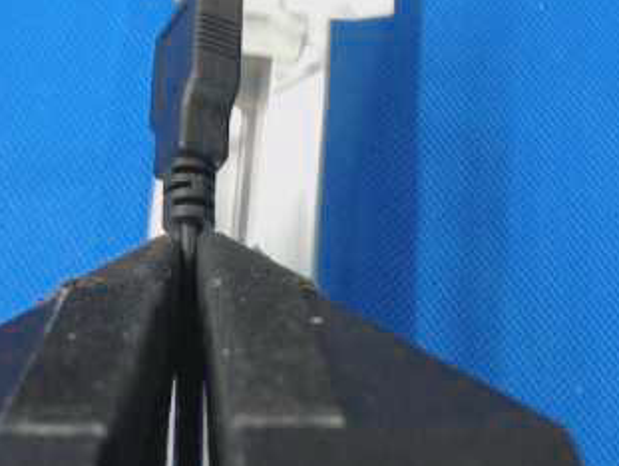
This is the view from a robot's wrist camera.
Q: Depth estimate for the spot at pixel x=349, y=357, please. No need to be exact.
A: 107 mm.
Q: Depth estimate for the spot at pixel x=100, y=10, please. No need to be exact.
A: 269 mm.
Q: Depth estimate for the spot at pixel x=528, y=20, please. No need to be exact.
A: 283 mm.
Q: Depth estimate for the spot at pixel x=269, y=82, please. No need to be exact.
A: 236 mm.
